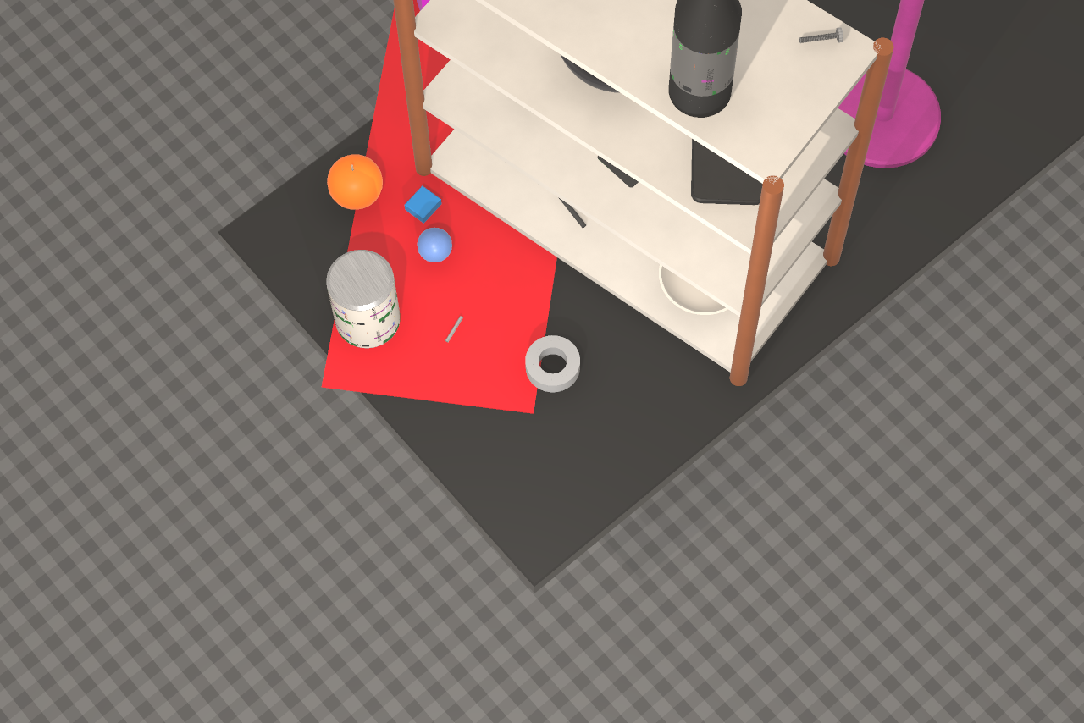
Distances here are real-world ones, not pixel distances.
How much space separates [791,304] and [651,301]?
0.159m

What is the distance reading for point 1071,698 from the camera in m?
3.239

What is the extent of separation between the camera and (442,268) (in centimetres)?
255.2

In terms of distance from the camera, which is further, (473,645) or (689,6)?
(473,645)

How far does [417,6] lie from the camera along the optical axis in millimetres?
2693

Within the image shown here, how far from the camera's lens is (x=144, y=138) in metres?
3.626

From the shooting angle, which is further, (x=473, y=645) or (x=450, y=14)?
(x=473, y=645)

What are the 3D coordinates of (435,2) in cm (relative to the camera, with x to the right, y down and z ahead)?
(-11.2, -37.8, 233.0)

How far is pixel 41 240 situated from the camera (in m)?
3.554

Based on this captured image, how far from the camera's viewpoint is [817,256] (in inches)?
100.10

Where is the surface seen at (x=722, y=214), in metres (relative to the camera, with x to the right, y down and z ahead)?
(0.181, -0.147, 2.227)

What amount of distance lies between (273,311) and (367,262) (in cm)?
109.1

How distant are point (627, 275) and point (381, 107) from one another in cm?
36.8

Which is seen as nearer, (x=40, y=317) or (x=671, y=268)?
(x=671, y=268)

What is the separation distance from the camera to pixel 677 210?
7.870 feet

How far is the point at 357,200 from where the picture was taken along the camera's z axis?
2.543 m

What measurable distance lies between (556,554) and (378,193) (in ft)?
1.557
